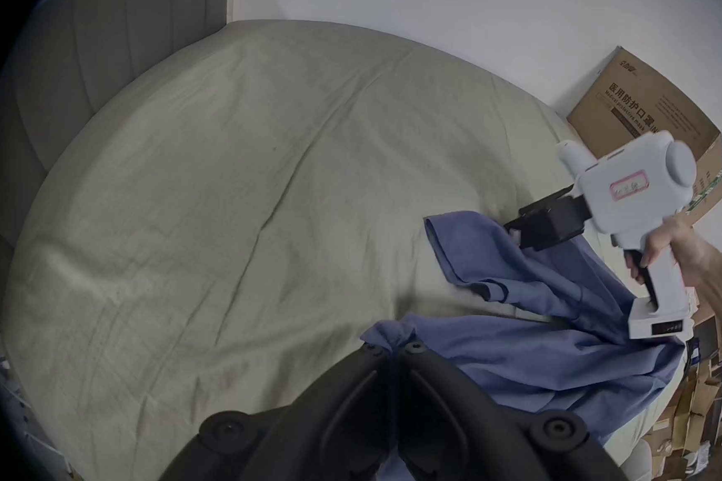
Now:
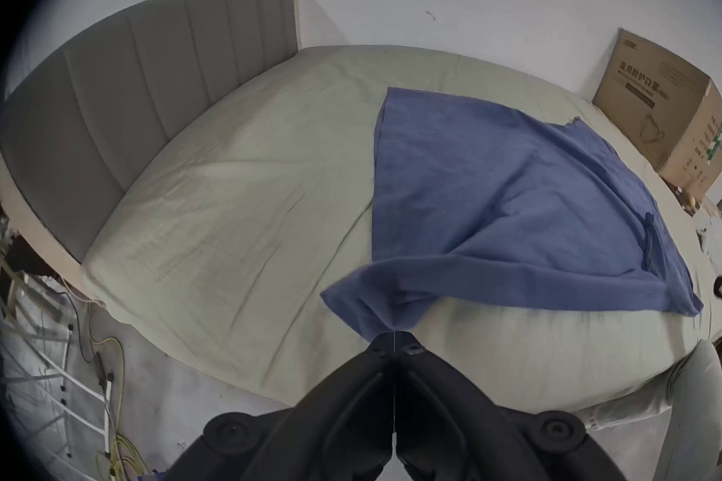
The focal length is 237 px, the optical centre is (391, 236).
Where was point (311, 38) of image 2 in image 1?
[242, 10]
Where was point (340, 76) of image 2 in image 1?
[225, 69]
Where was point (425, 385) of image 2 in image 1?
on the gripper
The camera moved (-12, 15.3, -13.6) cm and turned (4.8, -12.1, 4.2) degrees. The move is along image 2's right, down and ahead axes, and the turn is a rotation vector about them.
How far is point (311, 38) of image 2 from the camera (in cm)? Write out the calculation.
Match in image 1: (242, 10)
Lens distortion: too large to triangulate
Estimated depth ≈ 79.7 cm
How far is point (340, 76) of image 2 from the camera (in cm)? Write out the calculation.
Match in image 1: (225, 69)
Lens distortion: too large to triangulate
Estimated depth ≈ 50.6 cm
